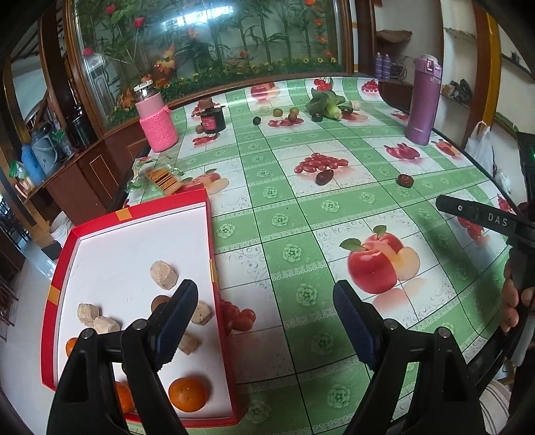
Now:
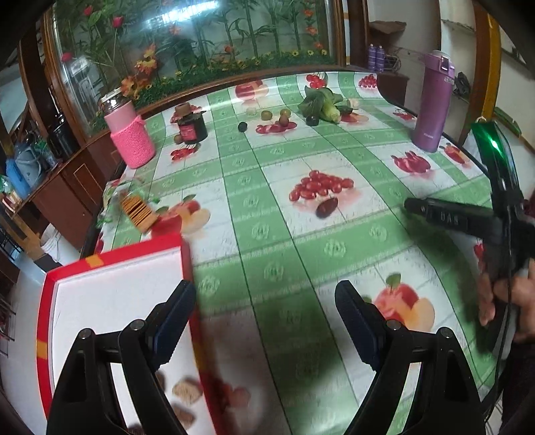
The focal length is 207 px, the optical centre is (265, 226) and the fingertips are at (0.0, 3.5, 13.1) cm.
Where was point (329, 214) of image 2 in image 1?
[326, 182]
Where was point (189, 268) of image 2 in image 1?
[210, 218]
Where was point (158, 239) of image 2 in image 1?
[186, 193]
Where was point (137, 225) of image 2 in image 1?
[163, 190]
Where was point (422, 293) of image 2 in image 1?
[406, 243]
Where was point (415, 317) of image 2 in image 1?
[401, 261]
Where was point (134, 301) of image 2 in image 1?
[157, 247]
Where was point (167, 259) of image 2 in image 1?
[191, 211]
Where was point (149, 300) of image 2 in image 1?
[171, 246]
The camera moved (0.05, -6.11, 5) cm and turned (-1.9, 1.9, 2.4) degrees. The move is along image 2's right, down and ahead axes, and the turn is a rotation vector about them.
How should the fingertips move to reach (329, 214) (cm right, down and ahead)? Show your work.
In image 1: (326, 182)
Lens distortion: small
Without the rotation = (326, 182) rotated by (1.9, -1.9, -2.4) degrees = (317, 173)
Parallax in y = 173 - 214 = -41 px
Pixels from centre = 173 - 226 = -53 px
Depth = (focal length * move down - pixels from centre * move ahead) / parallax = (207 * (-6.11) - (-53) * 5) / (-41) = (-1264.77 - (-265)) / (-41) = -999.77 / (-41) = 24.4 cm
Right of the camera: about 7.8 cm
Down from the camera: about -1.5 cm
Offset = (right, down, depth) - fingertips = (7.8, -1.5, 24.4) - (0.0, 3.5, 13.1) = (7.8, -5.0, 11.3) cm
Between the fingers? no
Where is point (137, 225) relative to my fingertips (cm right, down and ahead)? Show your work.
In image 1: (163, 190)
Lens distortion: too large to triangulate
Estimated depth: about 25.6 cm
Right of the camera: about -18.4 cm
Down from the camera: about -0.2 cm
Offset = (right, down, depth) - fingertips = (-18.4, -0.2, 25.6) - (0.0, 3.5, 13.1) = (-18.4, -3.7, 12.5) cm
Between the fingers? no
